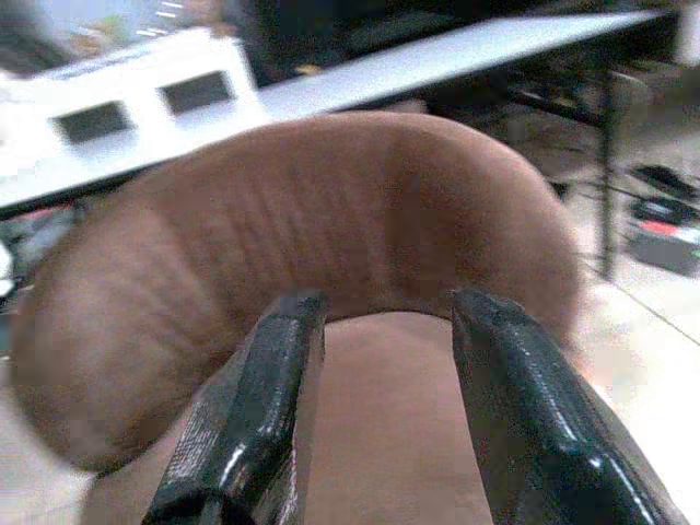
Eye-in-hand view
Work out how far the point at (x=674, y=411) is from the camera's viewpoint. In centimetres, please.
Approximately 91.9 centimetres.

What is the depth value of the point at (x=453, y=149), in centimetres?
Around 69.8 centimetres.

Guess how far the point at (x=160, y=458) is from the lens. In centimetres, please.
Maybe 65.6 centimetres.

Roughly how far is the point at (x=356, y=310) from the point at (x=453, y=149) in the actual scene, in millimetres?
Straight line: 335 millimetres.

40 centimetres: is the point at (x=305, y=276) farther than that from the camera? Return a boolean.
true

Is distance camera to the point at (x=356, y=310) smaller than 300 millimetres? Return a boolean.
false

